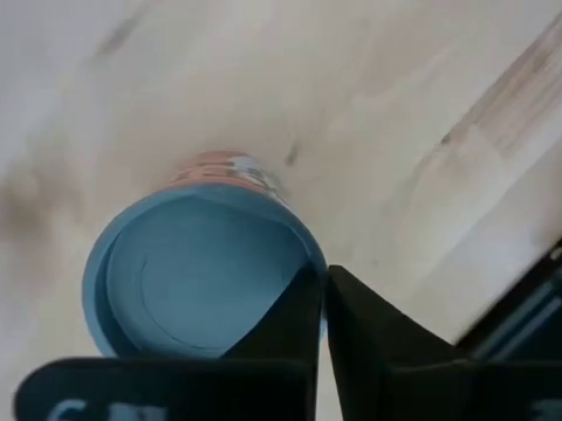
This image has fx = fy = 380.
Which of the spot at pixel <334, 62> and the blue-topped can near <200, 277> is at the greater distance from the camera?

the spot at pixel <334, 62>

I need the actual distance from the spot at pixel <299, 116> to the blue-topped can near <200, 277>, not the on-screen one.

around 9.2 cm

camera to the spot at pixel <460, 29> distance pls

around 17.2 cm

Check whether the spot at pixel <299, 332> lies at a greater depth than the spot at pixel <336, 109>.

no

Estimate the distance from the camera to the spot at pixel <468, 34>.

around 17.3 cm

Find the distance between the spot at pixel <323, 395> and the camera.

around 22.6 cm

